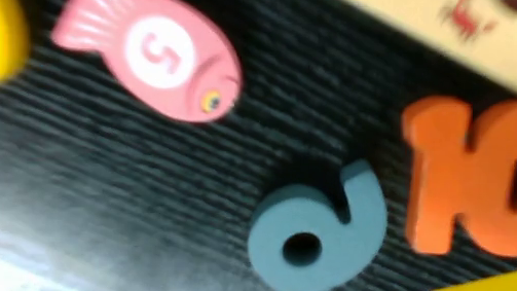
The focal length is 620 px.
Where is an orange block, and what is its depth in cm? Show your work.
Location: (507, 182)
Edge pixels: (488, 250), (493, 106)
Size in the image = √((493 − 488)² + (250 − 106)²) = 144 px
True size ≈ 3.8 cm
Depth = focal length × true size / size in the image = 620 × 3.8 / 144 = 16.4 cm
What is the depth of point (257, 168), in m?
0.166
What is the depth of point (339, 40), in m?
0.153
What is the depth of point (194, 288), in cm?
18.0
